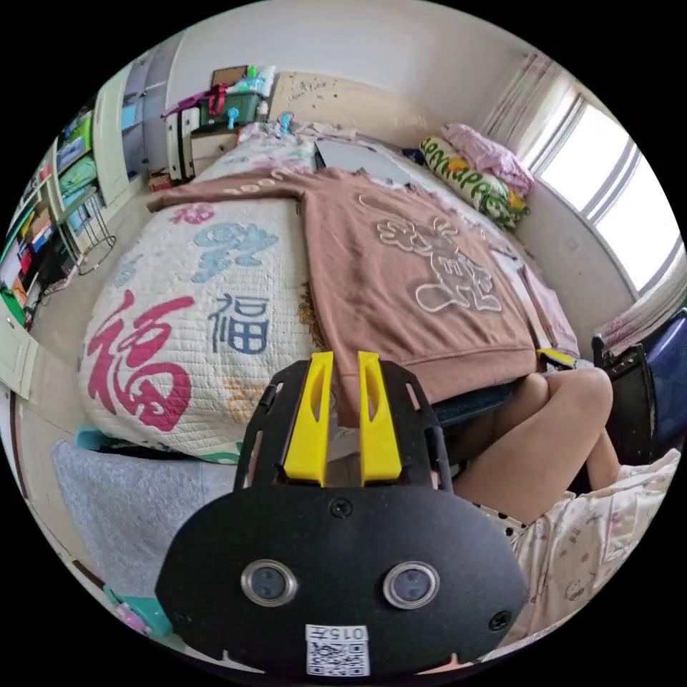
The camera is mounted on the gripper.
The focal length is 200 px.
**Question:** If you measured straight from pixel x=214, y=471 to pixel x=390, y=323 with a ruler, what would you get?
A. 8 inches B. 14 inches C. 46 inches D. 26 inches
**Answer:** B

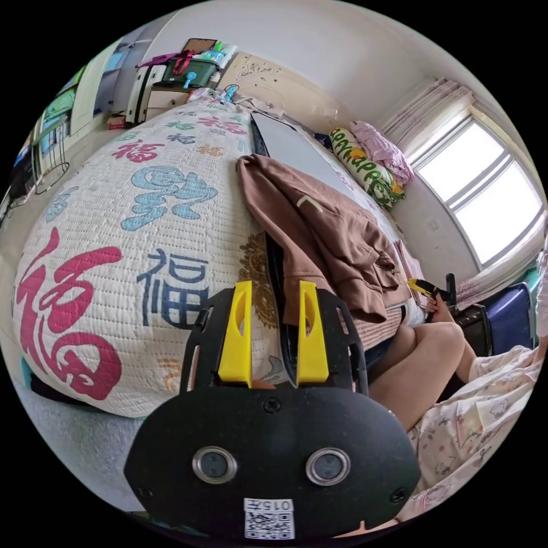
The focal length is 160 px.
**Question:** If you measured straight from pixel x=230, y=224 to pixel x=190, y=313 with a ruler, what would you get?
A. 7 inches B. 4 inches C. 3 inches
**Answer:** A

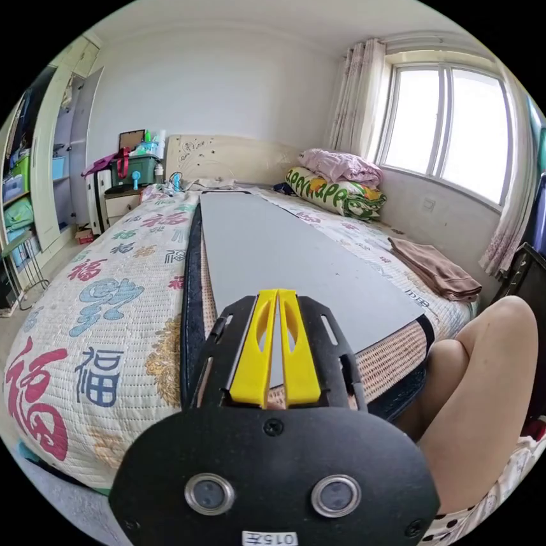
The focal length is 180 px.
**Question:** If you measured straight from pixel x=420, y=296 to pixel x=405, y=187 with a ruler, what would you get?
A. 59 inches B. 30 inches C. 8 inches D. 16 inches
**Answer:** A

